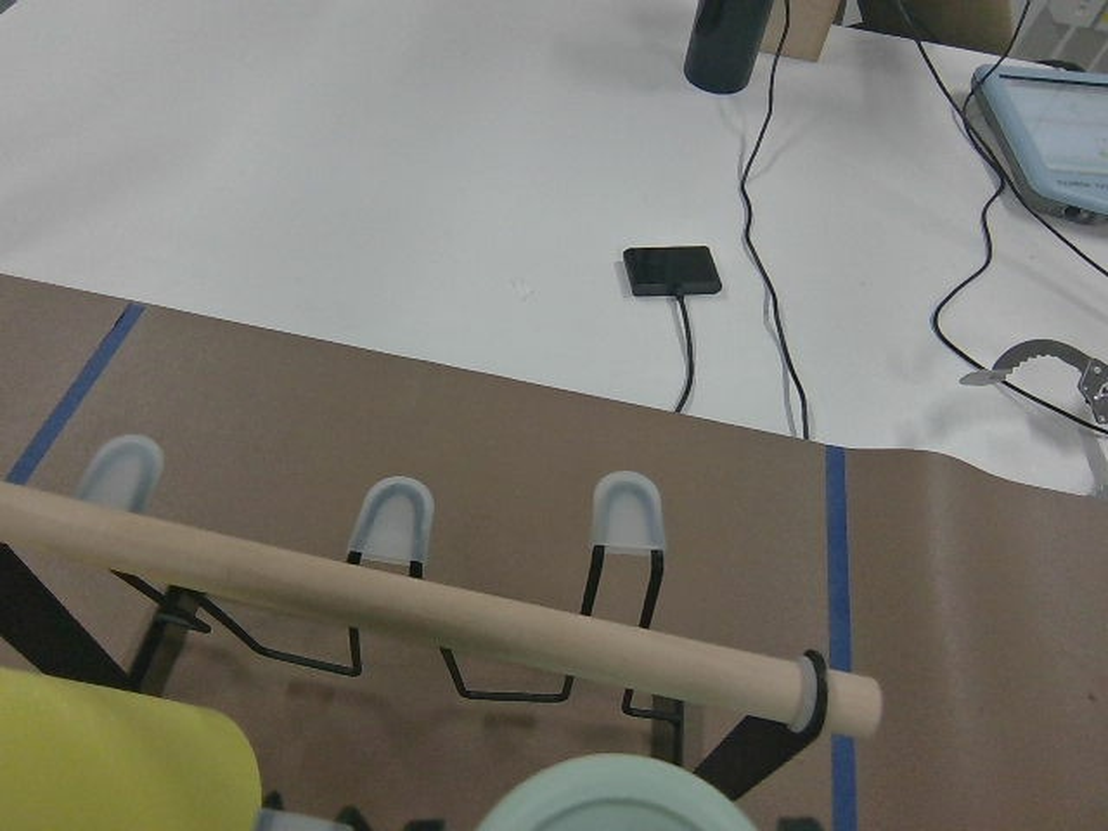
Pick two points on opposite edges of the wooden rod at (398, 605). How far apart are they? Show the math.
Actual size: about 1.3 cm
Edges: (392, 635), (405, 577)
Apparent size = sqrt((405 - 392)^2 + (635 - 577)^2) = 59 px
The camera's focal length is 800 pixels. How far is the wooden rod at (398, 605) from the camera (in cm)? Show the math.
Depth = focal length * actual size / apparent size = 800 * 1.3 / 59 = 17.6 cm
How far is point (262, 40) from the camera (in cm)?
81.1
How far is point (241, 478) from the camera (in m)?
0.40
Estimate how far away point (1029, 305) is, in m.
0.69
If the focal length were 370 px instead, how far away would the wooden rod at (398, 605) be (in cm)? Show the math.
Depth = focal length * actual size / apparent size = 370 * 1.3 / 59 = 8.2 cm
